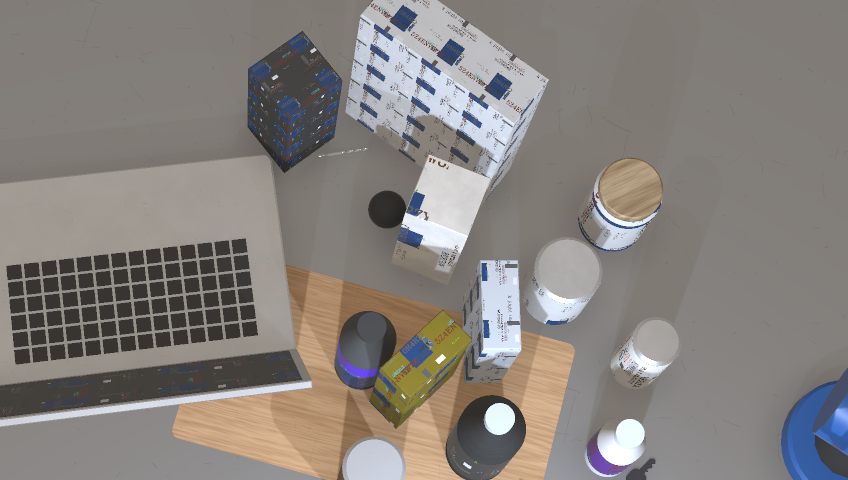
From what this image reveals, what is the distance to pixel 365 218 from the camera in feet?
7.261

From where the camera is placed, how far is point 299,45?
2.060 meters

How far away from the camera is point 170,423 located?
2131 millimetres

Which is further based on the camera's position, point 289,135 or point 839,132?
point 839,132

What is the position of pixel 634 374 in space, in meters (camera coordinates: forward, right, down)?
(2.121, 0.228, 0.145)

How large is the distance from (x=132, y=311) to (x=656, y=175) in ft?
1.935

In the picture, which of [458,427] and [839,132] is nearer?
[458,427]

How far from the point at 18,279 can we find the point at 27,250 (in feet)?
0.112

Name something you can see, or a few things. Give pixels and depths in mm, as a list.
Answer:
- box (439, 219): 2009 mm
- can (561, 280): 2100 mm

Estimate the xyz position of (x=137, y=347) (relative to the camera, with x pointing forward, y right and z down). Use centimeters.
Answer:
(213.7, -31.2, 11.7)

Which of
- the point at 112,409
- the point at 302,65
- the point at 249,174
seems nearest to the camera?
the point at 112,409

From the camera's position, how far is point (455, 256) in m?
2.086

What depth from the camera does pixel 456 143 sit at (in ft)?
6.874

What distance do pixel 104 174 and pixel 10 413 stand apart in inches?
14.06

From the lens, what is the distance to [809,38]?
7.621ft

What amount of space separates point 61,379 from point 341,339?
0.313 m

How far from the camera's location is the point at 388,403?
2081mm

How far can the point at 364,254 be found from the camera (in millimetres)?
2202
